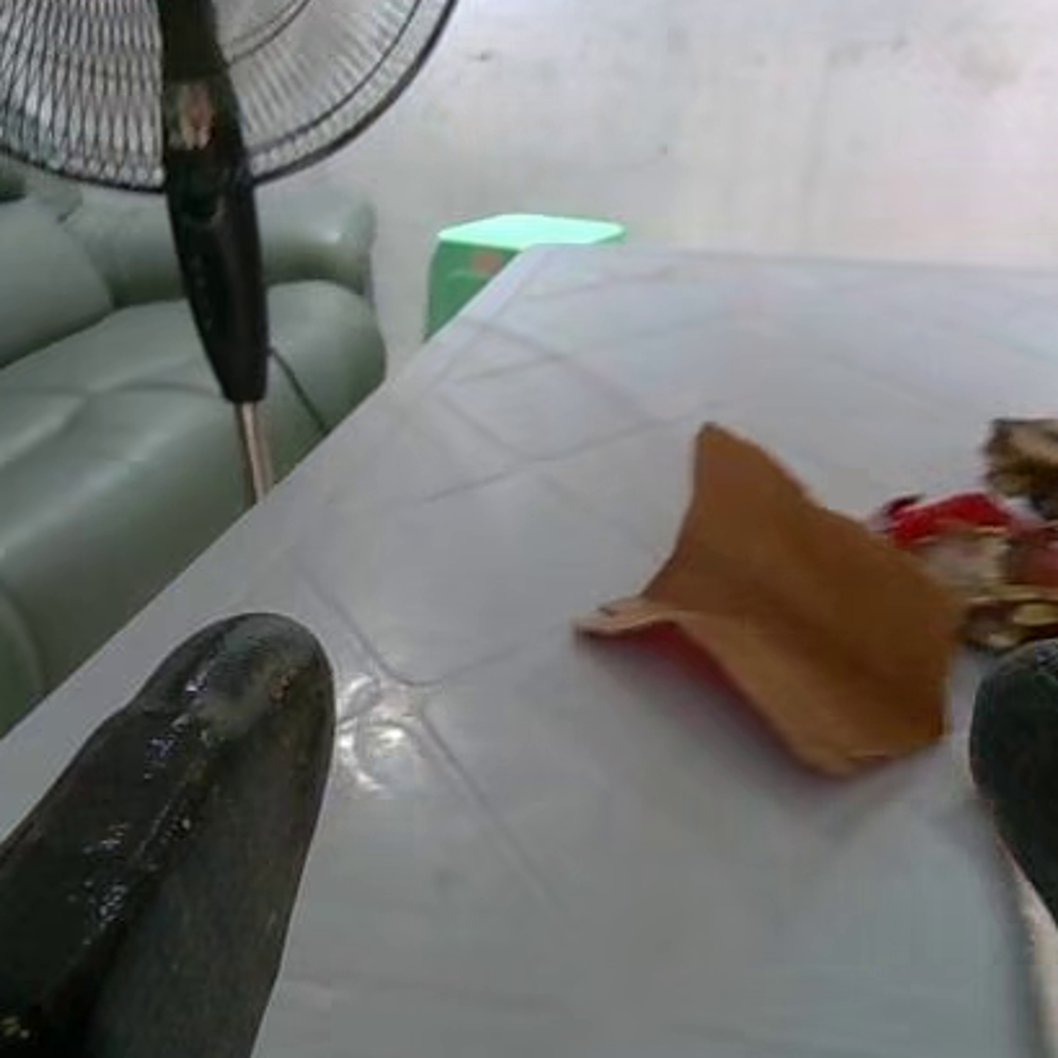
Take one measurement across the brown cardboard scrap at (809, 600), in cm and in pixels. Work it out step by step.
Physical span ~ 5.5 cm
Endpoints: (748, 697), (858, 525)
Span in pixels = sqrt((858 - 748)**2 + (697 - 525)**2) = 204 px
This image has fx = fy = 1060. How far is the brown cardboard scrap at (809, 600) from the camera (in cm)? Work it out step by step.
Depth = focal length * physical span / span in pixels = 1060 * 5.5 / 204 = 28.6 cm
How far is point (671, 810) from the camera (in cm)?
25.7
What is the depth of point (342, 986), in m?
0.209
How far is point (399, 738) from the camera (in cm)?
28.1
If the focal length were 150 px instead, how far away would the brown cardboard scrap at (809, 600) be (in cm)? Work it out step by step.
Depth = focal length * physical span / span in pixels = 150 * 5.5 / 204 = 4.0 cm
